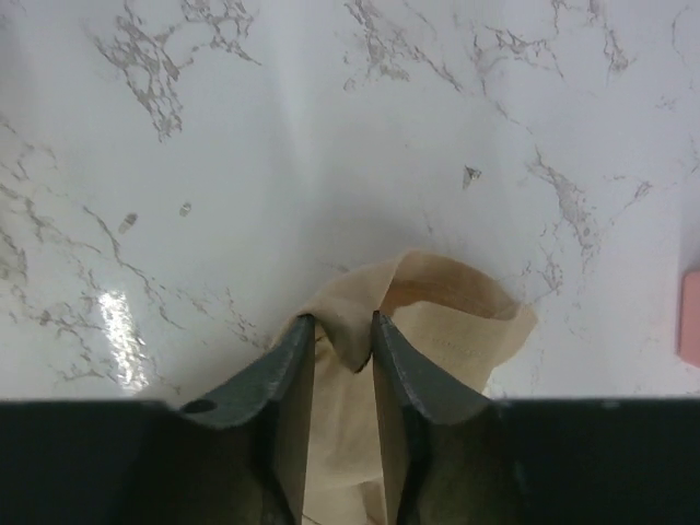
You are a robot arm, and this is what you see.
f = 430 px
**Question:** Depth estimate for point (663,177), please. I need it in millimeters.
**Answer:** 250 millimeters

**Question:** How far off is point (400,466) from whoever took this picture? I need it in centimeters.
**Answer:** 7.5 centimeters

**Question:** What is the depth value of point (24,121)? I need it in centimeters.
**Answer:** 18.1 centimeters

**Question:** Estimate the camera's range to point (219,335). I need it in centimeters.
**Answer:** 21.2 centimeters

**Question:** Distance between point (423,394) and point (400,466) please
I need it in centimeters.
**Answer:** 1.3 centimeters

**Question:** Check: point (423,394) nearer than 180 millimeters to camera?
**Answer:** yes

